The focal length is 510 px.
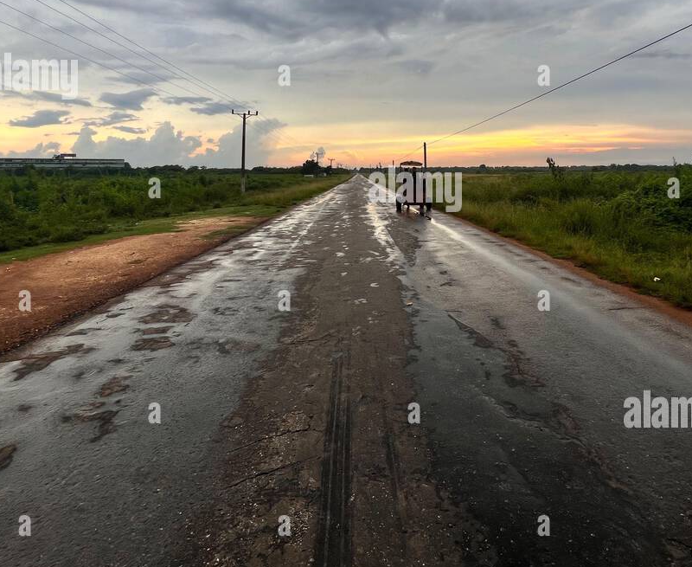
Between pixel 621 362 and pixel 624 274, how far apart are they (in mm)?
5083

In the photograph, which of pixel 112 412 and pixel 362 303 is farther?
pixel 362 303

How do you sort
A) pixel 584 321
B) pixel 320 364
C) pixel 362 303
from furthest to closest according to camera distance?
pixel 362 303, pixel 584 321, pixel 320 364

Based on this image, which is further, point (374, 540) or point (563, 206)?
point (563, 206)

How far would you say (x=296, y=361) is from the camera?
568 cm

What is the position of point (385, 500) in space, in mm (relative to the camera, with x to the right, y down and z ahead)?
(257, 1281, 3206)

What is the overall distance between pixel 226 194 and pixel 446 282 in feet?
114

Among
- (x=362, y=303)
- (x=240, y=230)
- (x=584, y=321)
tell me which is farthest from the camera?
(x=240, y=230)

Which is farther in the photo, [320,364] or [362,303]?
[362,303]

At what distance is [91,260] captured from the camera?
42.5 feet

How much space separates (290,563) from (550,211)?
18.8 metres

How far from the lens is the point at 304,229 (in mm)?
18866

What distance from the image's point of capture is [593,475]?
3.30m

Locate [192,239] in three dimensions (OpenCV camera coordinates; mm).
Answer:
(-4613, -1433, 16485)

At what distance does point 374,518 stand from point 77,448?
2.36 m

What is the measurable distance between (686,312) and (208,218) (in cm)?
2061

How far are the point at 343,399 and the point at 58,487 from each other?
2.07 m

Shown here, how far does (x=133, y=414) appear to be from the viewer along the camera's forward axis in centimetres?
466

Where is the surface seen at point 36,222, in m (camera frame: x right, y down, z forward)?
(-11.70, -2.50, 21.36)

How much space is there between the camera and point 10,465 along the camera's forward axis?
4021 mm

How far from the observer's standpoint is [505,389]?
4.69 m

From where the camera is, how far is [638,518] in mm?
2859

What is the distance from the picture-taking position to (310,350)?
19.7 ft
